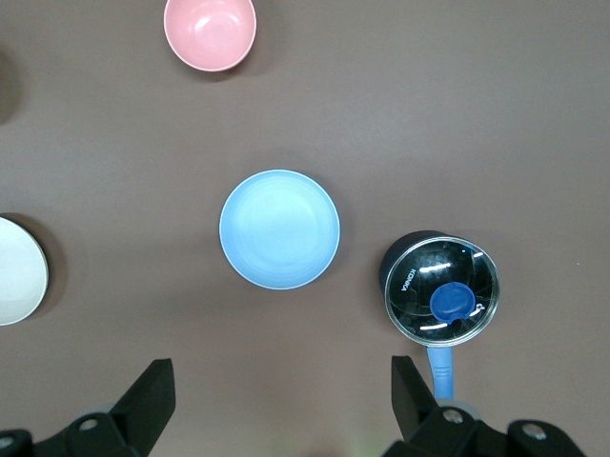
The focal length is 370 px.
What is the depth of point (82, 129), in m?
0.617
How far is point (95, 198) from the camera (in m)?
0.634
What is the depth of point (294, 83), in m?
0.593
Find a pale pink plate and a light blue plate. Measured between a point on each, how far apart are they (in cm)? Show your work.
Pale pink plate: at (211, 33), depth ≈ 58.0 cm
Light blue plate: at (280, 230), depth ≈ 62.8 cm
Gap across the image ≈ 33.1 cm
Depth gap = 62.8 − 58.0 = 4.8 cm
Straight-line distance = √(gap across the image² + depth gap²) = √(33.1² + 4.8²) = 33.4 cm
